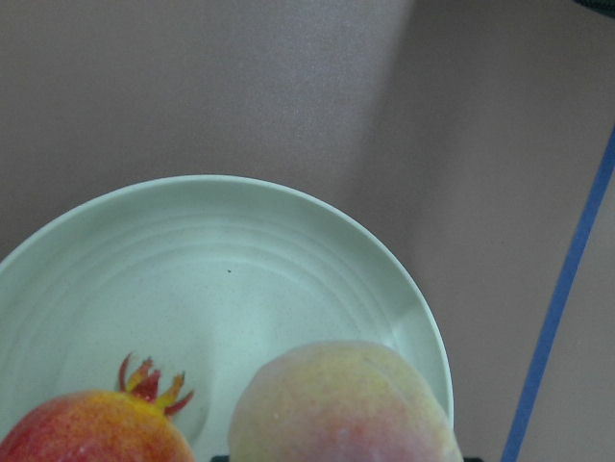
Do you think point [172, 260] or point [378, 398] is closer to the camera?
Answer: point [378, 398]
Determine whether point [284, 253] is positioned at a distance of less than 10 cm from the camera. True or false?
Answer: false
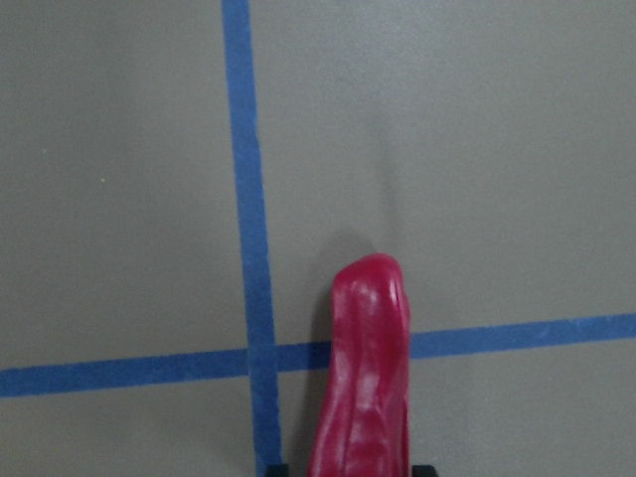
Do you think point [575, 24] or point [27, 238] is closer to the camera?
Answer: point [27, 238]
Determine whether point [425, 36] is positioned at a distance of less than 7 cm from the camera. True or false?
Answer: false
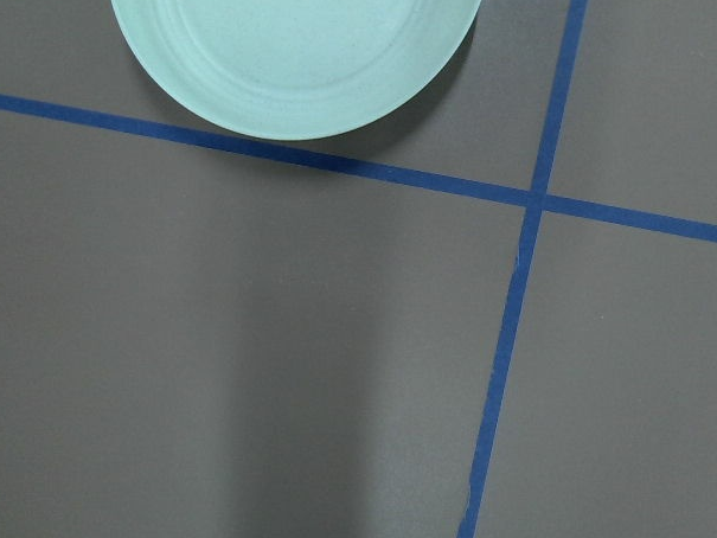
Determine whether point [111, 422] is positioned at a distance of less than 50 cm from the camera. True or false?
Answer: true
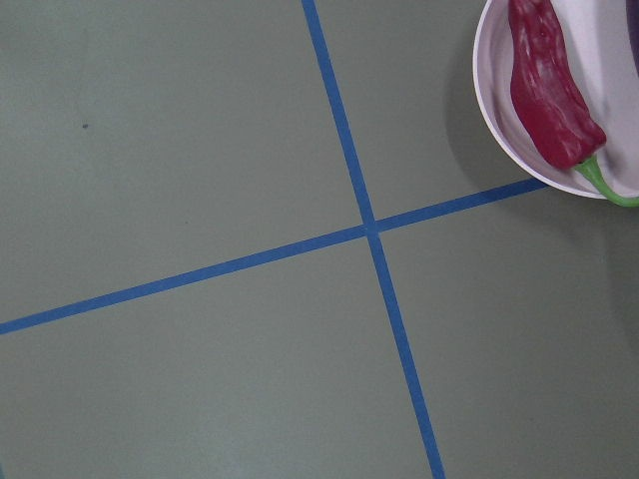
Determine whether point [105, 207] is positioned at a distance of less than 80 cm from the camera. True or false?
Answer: true
